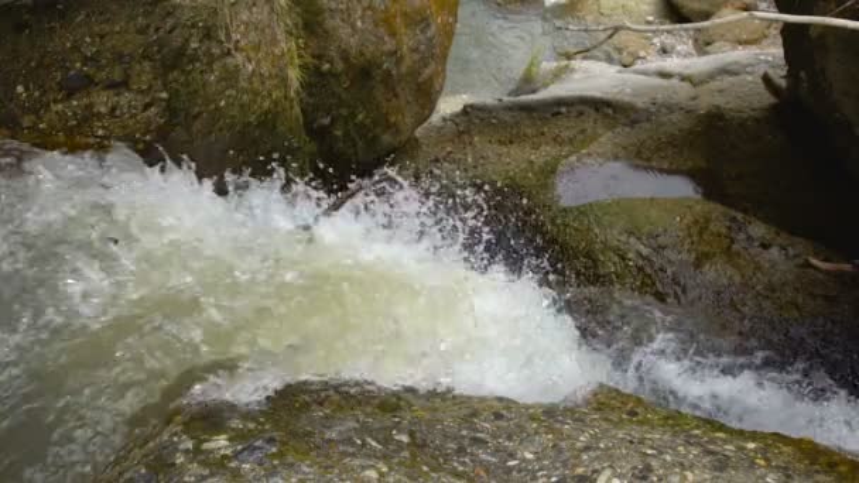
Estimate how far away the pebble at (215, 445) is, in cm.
282.6
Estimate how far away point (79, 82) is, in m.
4.004
